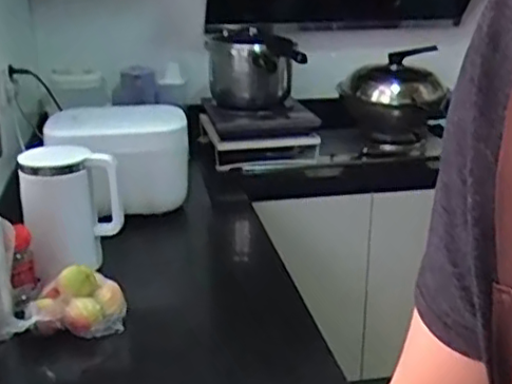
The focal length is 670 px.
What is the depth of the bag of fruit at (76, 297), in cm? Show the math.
Endpoints: (27, 306), (127, 306)
True span ≈ 15.9 cm
Span in pixels = 127 − 27 = 100 px
Depth = focal length × true span / span in pixels = 670 × 15.9 / 100 = 106.5 cm
